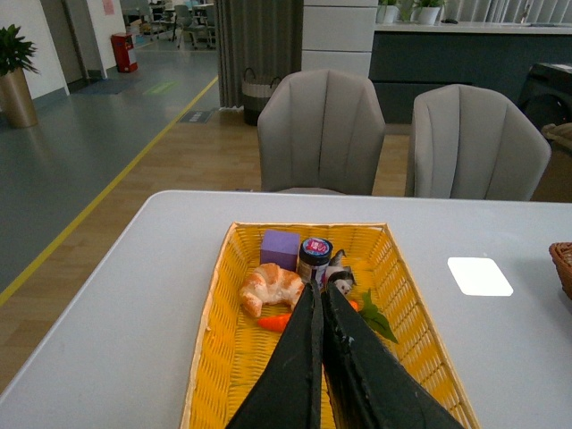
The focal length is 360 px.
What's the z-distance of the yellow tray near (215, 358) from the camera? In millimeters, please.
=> approx. 417 millimeters
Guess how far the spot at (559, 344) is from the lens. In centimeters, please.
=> approx. 49.8 centimeters
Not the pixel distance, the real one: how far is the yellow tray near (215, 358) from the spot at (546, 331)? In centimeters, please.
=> approx. 47.6 centimeters
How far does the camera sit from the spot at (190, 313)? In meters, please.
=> approx. 0.538 meters
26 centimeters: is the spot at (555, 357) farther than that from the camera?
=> yes
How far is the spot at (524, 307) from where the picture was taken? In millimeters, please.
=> approx. 557 millimeters
